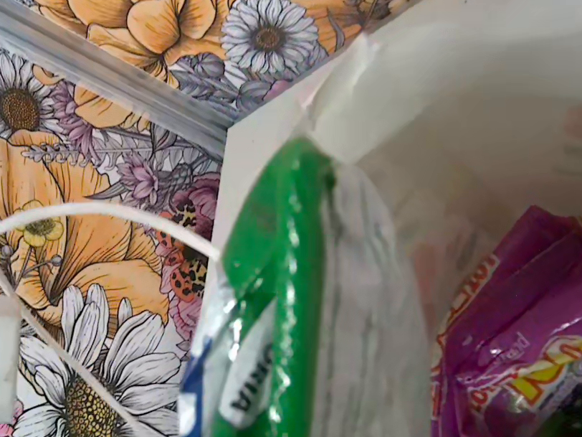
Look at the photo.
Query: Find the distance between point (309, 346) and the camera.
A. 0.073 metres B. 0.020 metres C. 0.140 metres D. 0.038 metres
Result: A
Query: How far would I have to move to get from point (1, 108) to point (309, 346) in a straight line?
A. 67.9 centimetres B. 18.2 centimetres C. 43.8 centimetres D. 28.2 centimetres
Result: A
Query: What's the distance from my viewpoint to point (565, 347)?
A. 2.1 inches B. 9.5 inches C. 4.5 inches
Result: B
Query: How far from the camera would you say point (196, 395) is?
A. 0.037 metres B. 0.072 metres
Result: B
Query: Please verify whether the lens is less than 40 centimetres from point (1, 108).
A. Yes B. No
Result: B
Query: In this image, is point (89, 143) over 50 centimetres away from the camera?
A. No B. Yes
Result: B
